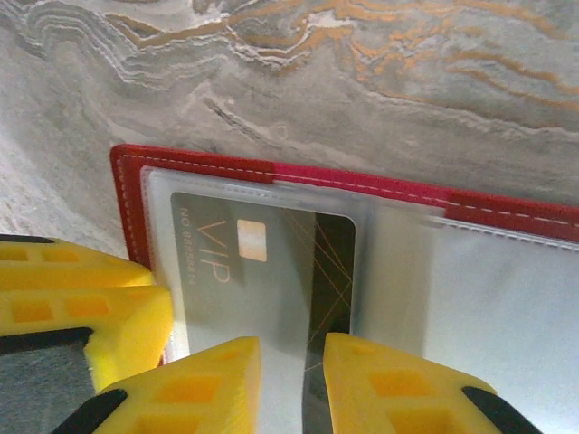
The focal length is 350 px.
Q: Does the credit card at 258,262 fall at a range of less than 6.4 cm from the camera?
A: no
